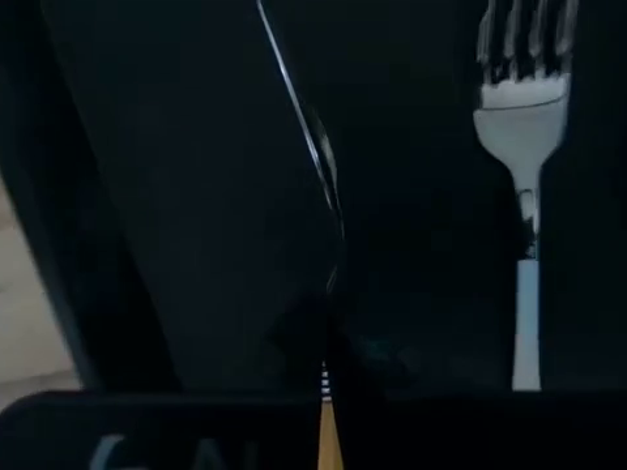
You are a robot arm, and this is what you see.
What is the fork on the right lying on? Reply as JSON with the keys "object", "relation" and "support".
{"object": "fork", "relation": "on", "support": "black surface"}
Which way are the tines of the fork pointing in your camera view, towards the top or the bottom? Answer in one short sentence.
The tines point towards the top of the view.
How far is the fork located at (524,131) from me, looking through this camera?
11.0 cm
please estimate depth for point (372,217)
12.3 cm
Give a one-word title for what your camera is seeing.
Cutlery
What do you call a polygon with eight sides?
An octagon
